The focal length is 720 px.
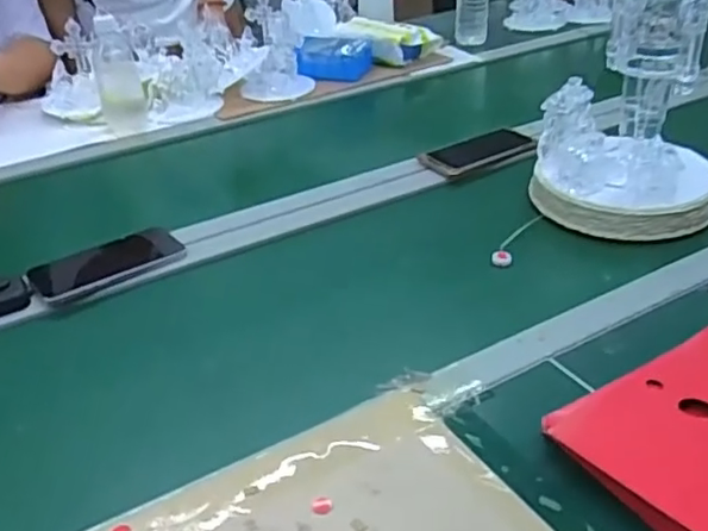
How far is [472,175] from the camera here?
0.964m

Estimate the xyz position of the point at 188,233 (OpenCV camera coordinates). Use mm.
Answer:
(-195, -37, 852)

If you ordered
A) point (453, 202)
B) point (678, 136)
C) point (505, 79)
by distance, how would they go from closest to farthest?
point (453, 202) < point (678, 136) < point (505, 79)

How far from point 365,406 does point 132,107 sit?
30.10 inches

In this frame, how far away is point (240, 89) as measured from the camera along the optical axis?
1.265 m

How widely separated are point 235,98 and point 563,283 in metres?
0.736

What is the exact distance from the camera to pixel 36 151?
3.651ft

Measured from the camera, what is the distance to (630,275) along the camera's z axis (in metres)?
0.750

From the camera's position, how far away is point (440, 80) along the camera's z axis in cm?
144.6

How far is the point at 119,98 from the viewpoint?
1.128m

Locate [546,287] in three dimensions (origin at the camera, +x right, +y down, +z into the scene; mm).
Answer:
(201, 23, 748)

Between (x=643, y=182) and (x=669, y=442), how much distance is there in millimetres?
364

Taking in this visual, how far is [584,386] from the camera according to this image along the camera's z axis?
23.55 inches

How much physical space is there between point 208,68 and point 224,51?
0.045m

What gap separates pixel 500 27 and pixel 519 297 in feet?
3.231

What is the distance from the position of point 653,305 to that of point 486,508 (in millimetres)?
305

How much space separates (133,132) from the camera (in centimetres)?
116.1

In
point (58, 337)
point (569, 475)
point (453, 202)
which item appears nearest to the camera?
point (569, 475)

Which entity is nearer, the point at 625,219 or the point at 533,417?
the point at 533,417

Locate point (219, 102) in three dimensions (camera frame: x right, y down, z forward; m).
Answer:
(-0.233, -0.282, 1.251)

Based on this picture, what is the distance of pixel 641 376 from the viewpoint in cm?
58.6

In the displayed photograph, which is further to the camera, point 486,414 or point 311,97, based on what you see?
point 311,97
